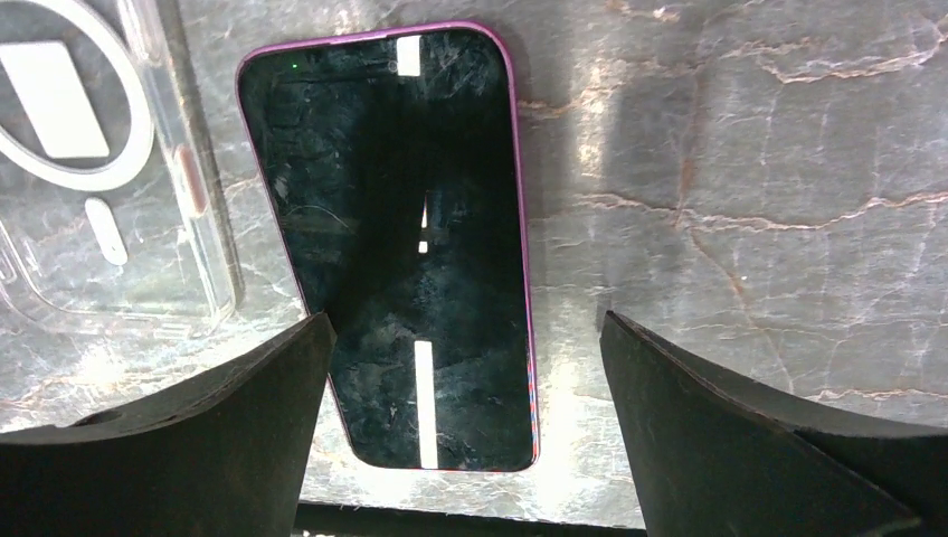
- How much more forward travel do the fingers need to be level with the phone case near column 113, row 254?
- 2.2 cm
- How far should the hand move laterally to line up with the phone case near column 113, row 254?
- Left 11.5 cm
